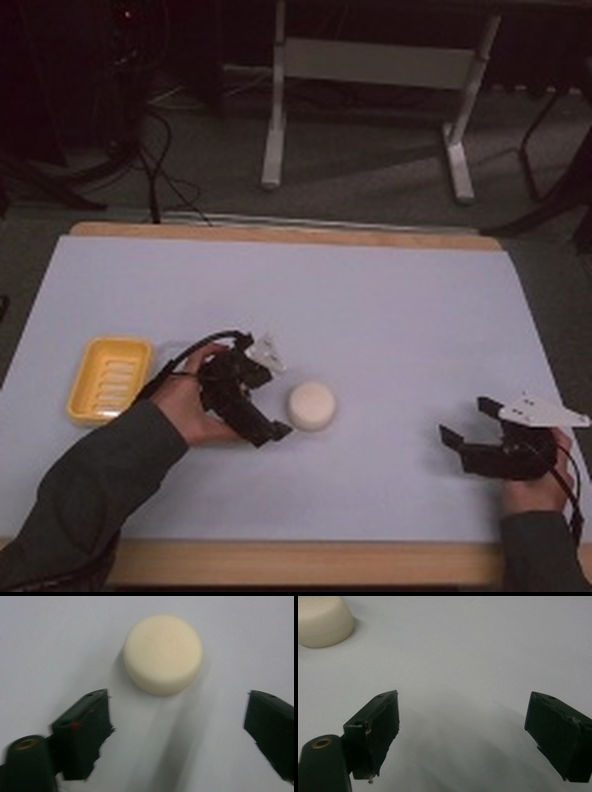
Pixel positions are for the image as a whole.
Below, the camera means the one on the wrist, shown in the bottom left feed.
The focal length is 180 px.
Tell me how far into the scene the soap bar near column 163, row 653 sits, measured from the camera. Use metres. 0.135 metres.
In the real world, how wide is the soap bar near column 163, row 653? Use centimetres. 6.3 centimetres.
